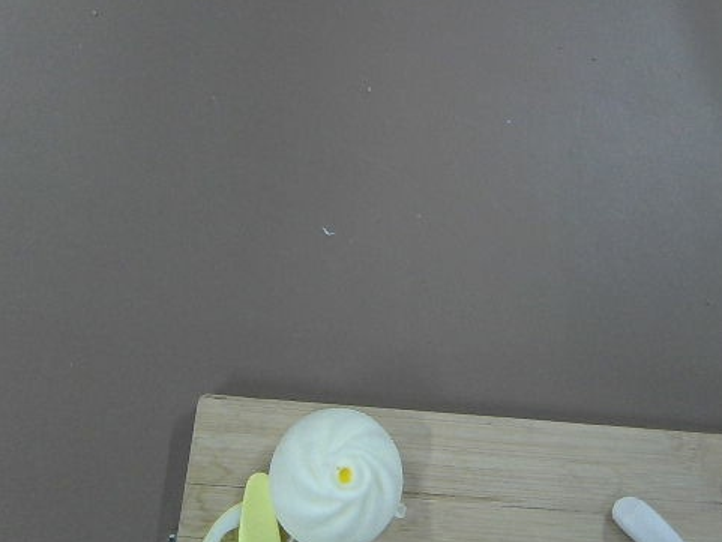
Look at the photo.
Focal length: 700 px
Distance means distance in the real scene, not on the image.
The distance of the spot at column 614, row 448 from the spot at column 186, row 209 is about 254 mm.
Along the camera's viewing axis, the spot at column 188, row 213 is 379 mm out.
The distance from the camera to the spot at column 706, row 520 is 344 mm.
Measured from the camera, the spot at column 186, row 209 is 380 mm away.
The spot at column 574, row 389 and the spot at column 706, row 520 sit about 87 mm from each other.
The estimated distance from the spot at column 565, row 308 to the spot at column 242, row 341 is 176 mm.
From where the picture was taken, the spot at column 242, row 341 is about 362 mm away.
